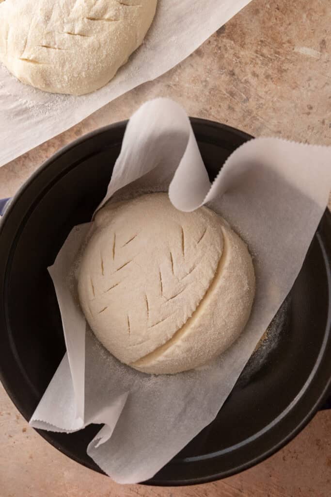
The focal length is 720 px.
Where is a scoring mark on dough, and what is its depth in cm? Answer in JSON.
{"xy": [102, 19], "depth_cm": 68.9}
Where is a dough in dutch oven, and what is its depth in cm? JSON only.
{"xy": [165, 284], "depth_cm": 54.9}
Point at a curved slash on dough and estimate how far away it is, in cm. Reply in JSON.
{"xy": [190, 319], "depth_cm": 55.7}
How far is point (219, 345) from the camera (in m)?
0.566
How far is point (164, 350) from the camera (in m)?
0.561
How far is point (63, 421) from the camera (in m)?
0.529
